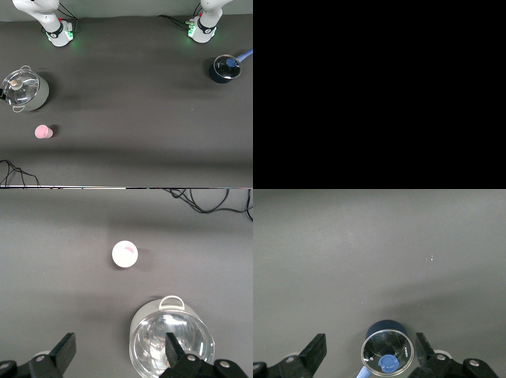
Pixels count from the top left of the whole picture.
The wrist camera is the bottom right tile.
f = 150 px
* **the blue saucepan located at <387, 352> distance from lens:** 47.7 cm.
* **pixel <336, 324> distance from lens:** 55.9 cm.
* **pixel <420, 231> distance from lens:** 50.4 cm.
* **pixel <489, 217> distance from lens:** 49.9 cm.
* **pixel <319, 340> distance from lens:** 13.5 cm.
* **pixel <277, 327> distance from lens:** 55.6 cm.
